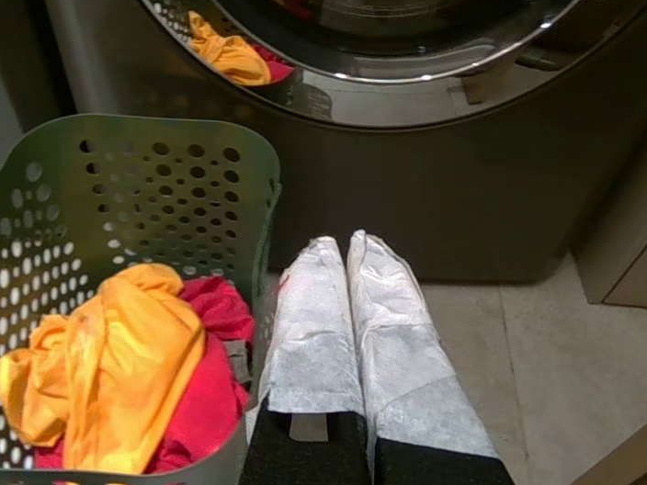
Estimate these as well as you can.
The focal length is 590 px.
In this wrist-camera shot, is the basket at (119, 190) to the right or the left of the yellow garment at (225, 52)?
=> Left.
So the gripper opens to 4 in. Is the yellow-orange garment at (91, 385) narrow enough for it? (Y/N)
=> N.
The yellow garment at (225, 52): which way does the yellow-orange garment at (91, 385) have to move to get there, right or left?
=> Right.
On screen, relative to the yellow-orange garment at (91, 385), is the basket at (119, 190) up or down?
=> Up.
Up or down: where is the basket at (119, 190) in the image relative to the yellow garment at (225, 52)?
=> Down.
